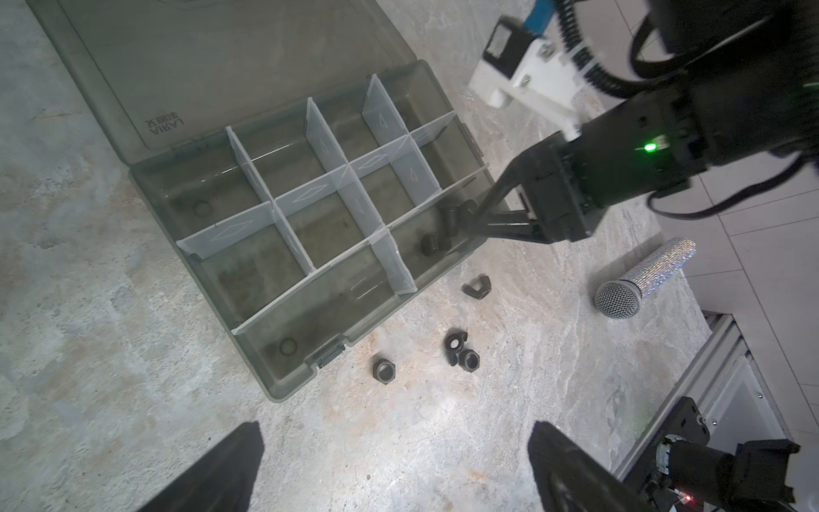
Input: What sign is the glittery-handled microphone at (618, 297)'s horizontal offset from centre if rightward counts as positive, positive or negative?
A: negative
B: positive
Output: B
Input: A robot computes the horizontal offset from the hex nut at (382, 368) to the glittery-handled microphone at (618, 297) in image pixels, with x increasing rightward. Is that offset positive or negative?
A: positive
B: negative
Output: A
